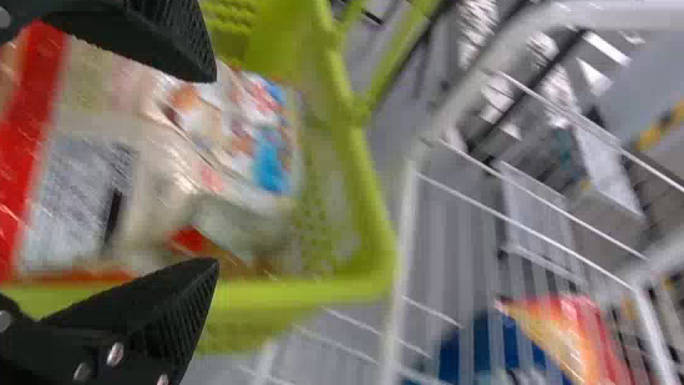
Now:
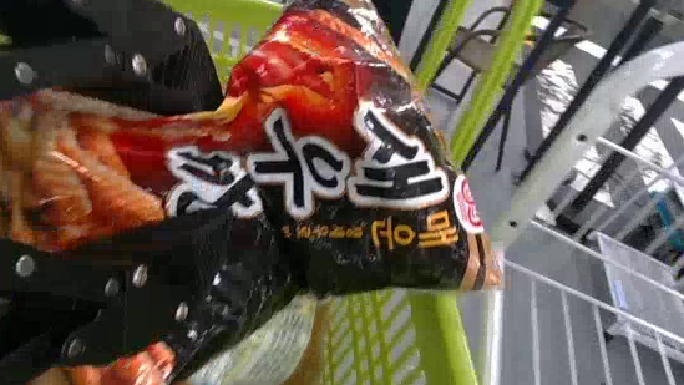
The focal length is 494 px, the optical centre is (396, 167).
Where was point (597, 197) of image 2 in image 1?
[506, 130]
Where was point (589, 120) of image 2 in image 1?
[498, 58]
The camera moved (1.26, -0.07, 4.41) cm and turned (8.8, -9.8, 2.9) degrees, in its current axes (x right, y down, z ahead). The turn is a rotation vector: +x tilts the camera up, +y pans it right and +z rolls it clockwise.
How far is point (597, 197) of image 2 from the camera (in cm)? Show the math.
Match in image 1: (506, 130)
Lens distortion: small
With the camera's turn undone = (506, 130) rotated by (-8.8, 9.8, -2.9) degrees = (599, 198)
Shift in x = 599 - 597 = 2 px, too small to triangulate
Estimated depth ≈ 253.8 cm
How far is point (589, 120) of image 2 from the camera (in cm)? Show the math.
Match in image 1: (498, 58)
Lens distortion: small
With the camera's turn undone = (498, 58) rotated by (-8.8, 9.8, -2.9) degrees = (583, 125)
Shift in x = 583 - 589 = -6 px, too small to triangulate
Estimated depth ≈ 27.8 cm
